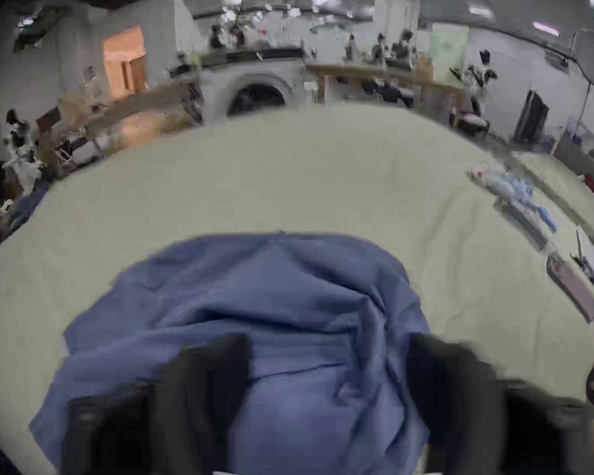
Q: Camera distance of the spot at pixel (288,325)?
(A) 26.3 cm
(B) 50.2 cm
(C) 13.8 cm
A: (C)
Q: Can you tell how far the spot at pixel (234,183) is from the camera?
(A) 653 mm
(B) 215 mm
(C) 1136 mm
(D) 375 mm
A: (D)
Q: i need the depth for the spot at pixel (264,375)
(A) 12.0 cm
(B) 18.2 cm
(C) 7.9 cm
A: (A)
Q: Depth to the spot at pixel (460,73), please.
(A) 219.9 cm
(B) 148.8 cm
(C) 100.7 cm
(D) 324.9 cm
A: (A)
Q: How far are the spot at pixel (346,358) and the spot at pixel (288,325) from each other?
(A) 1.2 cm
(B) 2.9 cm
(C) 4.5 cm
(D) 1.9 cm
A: (C)
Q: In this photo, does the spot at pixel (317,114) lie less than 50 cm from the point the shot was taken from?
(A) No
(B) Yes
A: (A)
